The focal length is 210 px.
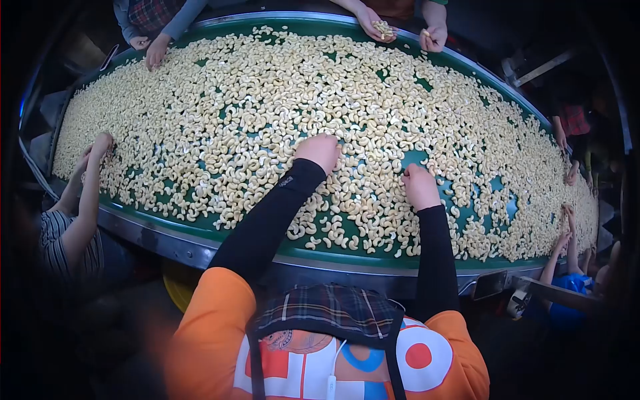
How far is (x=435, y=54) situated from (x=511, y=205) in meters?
0.56

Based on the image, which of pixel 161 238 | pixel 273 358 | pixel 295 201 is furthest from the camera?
pixel 161 238

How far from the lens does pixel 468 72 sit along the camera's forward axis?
47.9 cm

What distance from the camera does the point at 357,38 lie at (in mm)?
451

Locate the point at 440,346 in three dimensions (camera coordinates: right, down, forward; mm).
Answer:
(138, 171, 172)

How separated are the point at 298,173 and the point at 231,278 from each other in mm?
201

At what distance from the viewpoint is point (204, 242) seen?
16.08 inches

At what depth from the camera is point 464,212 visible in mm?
467

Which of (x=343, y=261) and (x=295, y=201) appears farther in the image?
(x=343, y=261)

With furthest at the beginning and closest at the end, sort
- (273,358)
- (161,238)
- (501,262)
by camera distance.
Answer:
(501,262) → (161,238) → (273,358)

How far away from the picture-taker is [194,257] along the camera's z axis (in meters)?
0.40

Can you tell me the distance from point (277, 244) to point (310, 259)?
10.9 cm

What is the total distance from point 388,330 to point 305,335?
10.0 centimetres

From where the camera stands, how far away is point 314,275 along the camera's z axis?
424 mm

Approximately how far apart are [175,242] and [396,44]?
82.4cm

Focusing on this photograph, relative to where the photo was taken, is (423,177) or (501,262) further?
(501,262)

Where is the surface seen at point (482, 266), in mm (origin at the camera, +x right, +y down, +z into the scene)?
(459, 184, 450)

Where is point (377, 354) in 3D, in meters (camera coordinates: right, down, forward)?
(0.061, 0.176, 0.186)

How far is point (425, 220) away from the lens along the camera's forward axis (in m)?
0.37

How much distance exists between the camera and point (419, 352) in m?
0.17

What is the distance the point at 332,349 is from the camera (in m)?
0.18

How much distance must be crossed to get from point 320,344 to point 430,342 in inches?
5.15

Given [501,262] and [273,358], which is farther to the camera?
[501,262]
